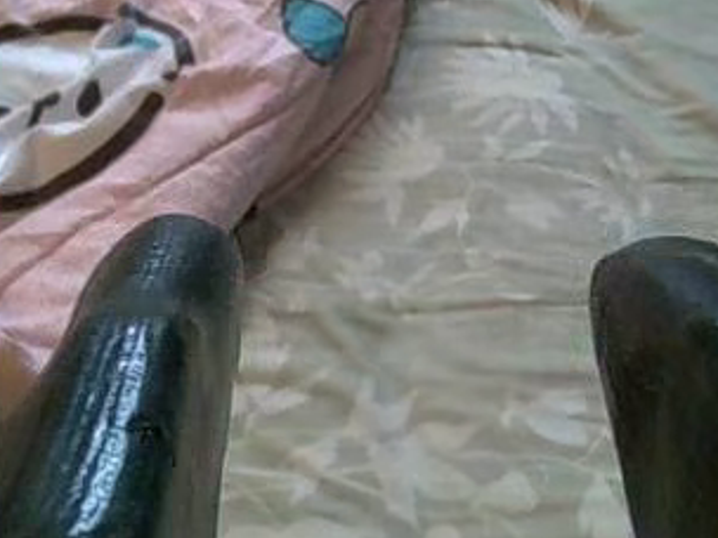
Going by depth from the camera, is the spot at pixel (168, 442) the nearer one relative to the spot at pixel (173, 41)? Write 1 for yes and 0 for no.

1

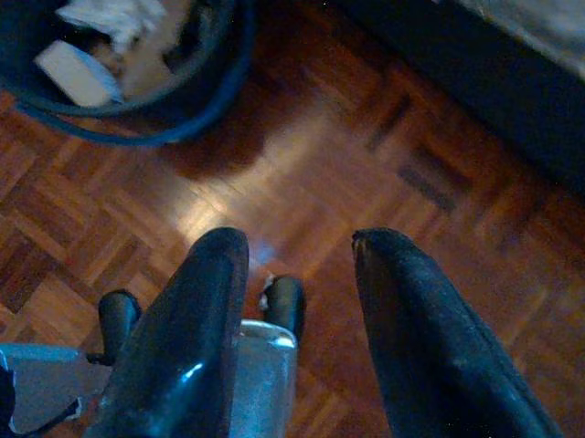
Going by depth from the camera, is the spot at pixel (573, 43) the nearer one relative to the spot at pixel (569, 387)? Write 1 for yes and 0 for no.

1

